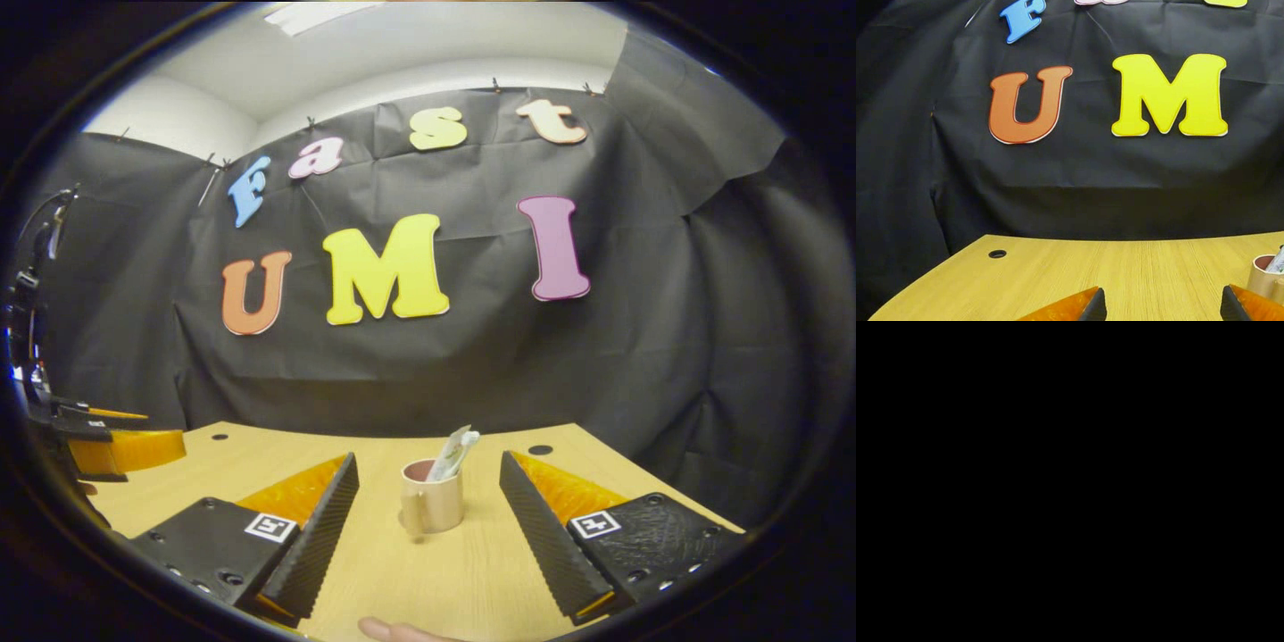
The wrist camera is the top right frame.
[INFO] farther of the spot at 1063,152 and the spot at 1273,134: the spot at 1063,152
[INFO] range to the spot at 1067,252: 48 cm
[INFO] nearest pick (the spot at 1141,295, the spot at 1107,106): the spot at 1141,295
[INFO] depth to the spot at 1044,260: 46 cm
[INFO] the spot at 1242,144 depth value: 37 cm
